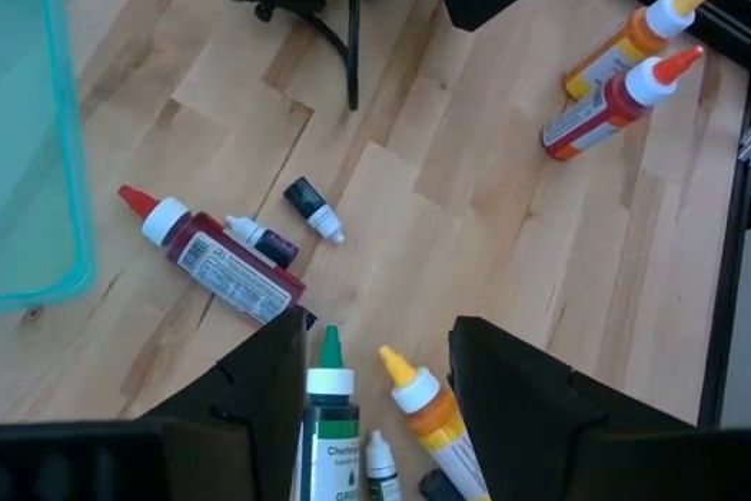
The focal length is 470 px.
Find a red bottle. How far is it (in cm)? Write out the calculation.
Position in the image: (243, 278)
Endpoints: (189, 272), (222, 225)
Apparent span = √((222 - 189)² + (272 - 225)²) = 57 px
Real span ≈ 3.2 cm
Distance from the camera = focal length · real span / apparent span = 470 · 3.2 / 57 = 26.4 cm
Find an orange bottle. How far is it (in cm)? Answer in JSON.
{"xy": [660, 22], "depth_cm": 31.5}
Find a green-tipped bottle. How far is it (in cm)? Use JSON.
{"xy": [329, 433], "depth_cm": 24.9}
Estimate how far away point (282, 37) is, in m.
0.34
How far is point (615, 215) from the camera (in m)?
0.38
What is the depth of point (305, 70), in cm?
33.6
